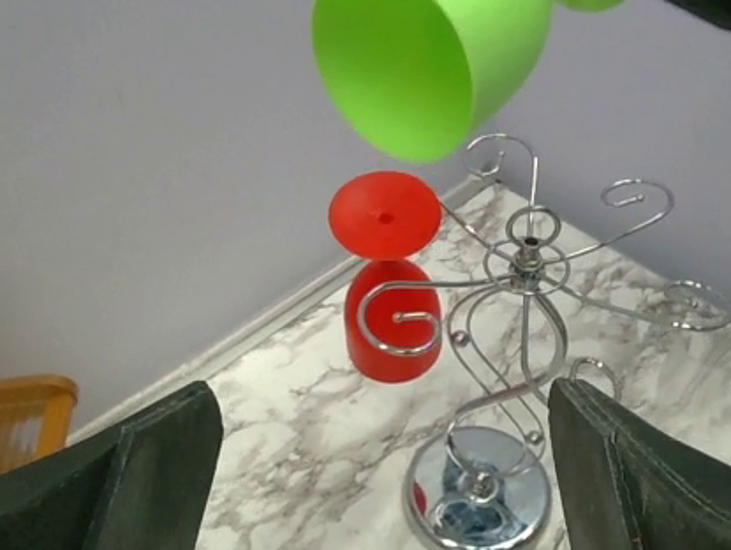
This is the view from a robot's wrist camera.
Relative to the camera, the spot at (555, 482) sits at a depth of 68.6 centimetres.
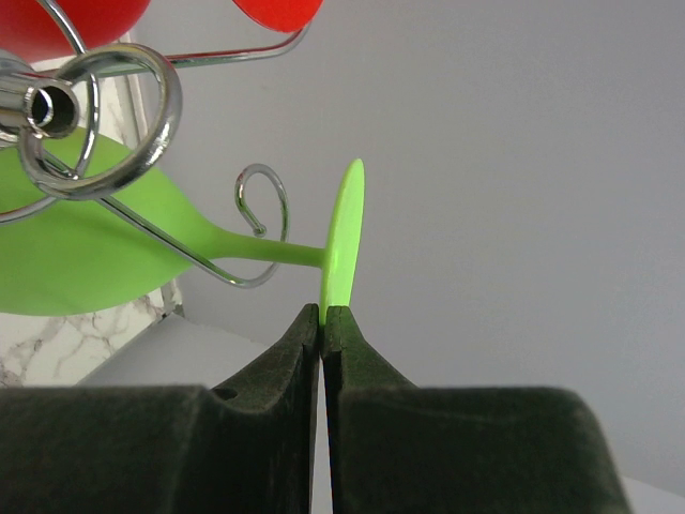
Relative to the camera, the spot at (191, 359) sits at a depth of 63.4 centimetres.
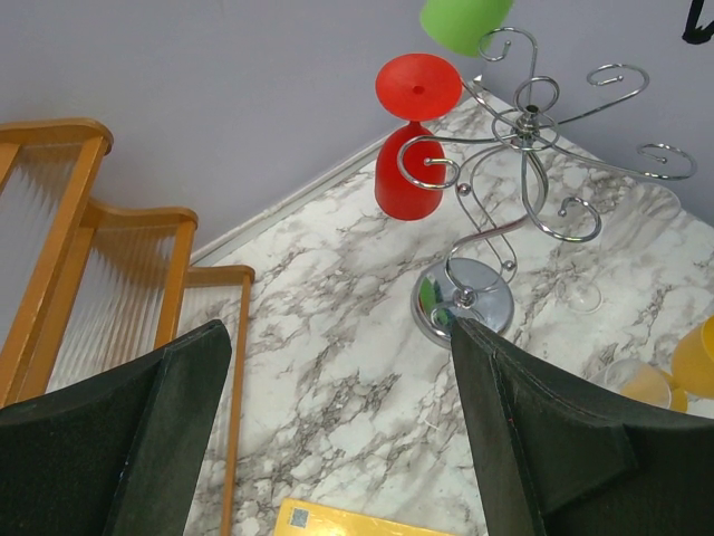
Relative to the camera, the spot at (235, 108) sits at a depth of 59.0 centimetres.
